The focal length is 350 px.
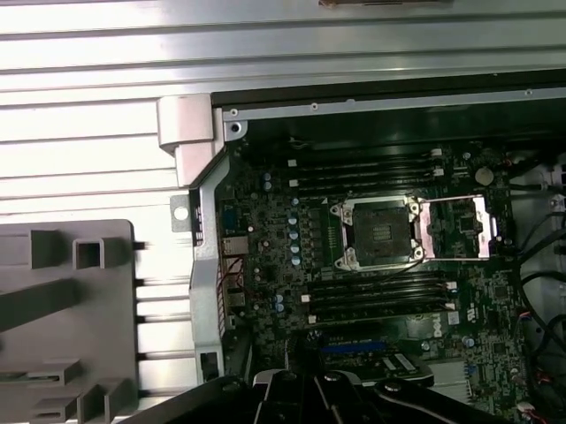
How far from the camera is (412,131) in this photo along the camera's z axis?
12.09 inches

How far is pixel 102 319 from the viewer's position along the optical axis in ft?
1.214

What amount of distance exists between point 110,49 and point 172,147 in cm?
25.0

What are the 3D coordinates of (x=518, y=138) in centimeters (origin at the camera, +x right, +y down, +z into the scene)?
(26.1, -8.7, 38.2)

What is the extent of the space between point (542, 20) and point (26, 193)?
608 millimetres

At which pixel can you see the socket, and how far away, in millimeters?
(381,234), 363 millimeters

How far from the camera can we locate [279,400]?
0.306 feet

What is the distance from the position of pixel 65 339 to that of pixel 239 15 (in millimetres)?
400

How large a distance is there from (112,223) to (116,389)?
16.9 centimetres

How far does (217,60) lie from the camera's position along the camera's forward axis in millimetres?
387

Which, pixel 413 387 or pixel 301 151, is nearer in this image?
pixel 413 387

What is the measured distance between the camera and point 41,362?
36.6cm

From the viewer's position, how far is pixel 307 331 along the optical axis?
359 millimetres

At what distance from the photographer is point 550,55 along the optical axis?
39.0cm

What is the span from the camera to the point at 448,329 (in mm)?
364

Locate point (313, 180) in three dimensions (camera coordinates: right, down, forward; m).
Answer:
(0.033, -0.037, 0.363)

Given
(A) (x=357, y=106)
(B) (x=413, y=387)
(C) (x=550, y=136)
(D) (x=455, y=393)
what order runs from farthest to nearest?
1. (C) (x=550, y=136)
2. (D) (x=455, y=393)
3. (A) (x=357, y=106)
4. (B) (x=413, y=387)

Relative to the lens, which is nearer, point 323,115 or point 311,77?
point 323,115
